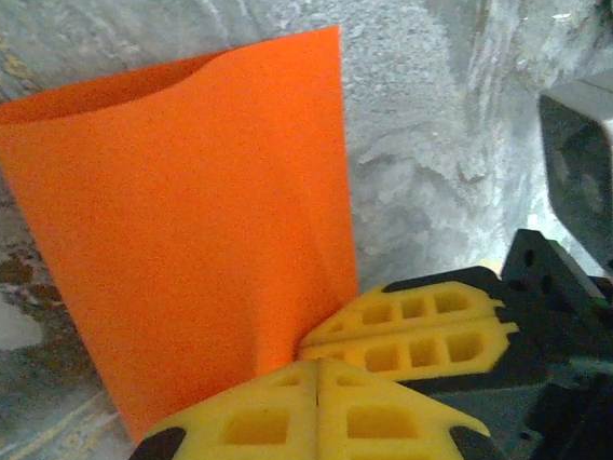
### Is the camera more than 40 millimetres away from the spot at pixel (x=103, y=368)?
Yes

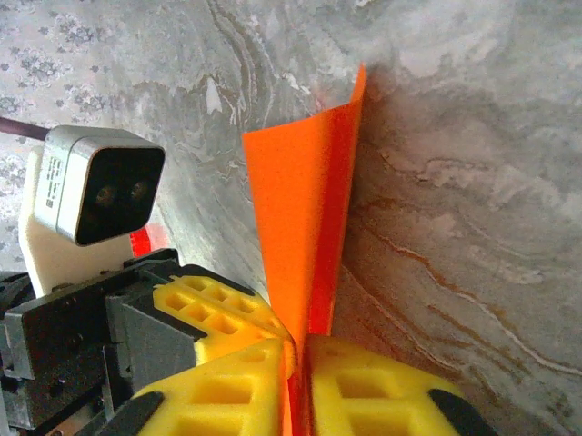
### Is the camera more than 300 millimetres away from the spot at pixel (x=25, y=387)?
No

